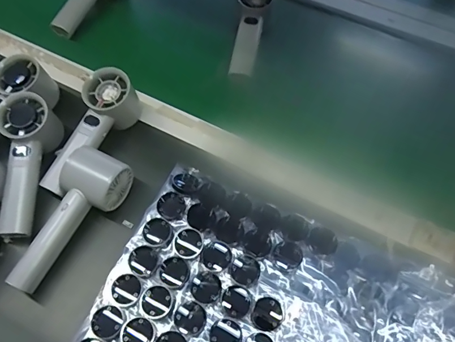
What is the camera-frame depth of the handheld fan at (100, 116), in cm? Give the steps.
Opposite edges: (117, 68), (60, 196)
Real span parallel to the image plane ≈ 16.8 cm
Span in pixels = √((117 - 60)² + (196 - 68)²) = 140 px
Focal length ≈ 390 px
Distance = focal length · real span / span in pixels = 390 · 16.8 / 140 = 46.8 cm
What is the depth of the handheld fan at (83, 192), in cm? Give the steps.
Opposite edges: (102, 151), (30, 294)
Real span parallel to the image plane ≈ 16.6 cm
Span in pixels = √((102 - 30)² + (294 - 151)²) = 160 px
Distance = focal length · real span / span in pixels = 390 · 16.6 / 160 = 40.5 cm
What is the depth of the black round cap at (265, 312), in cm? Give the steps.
Opposite edges: (267, 296), (267, 331)
Real span parallel to the image plane ≈ 3.3 cm
Span in pixels = 331 - 296 = 35 px
Distance = focal length · real span / span in pixels = 390 · 3.3 / 35 = 36.8 cm
